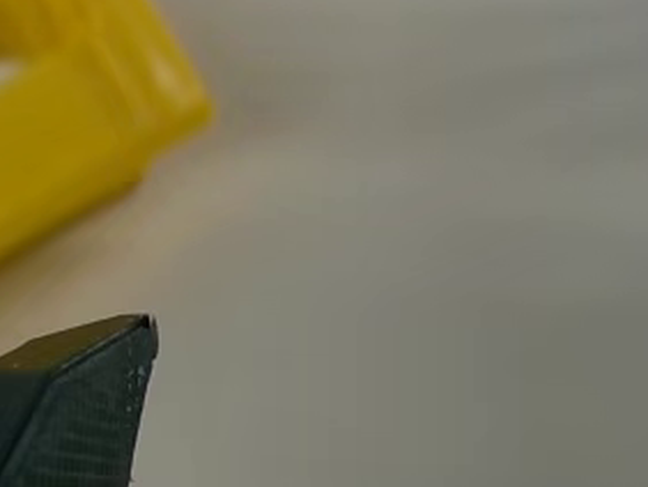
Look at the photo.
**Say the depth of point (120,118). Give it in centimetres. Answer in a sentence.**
The estimated depth of point (120,118) from the camera is 18.9 cm.

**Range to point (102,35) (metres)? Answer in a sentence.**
From the viewpoint of this photo, point (102,35) is 0.192 m away.

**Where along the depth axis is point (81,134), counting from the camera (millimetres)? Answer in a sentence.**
In camera coordinates, point (81,134) has a depth of 188 mm.

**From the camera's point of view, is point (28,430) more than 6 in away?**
No.

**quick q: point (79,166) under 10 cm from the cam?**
No.

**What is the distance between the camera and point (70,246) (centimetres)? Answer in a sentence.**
Point (70,246) appears at a camera distance of 23.2 cm.

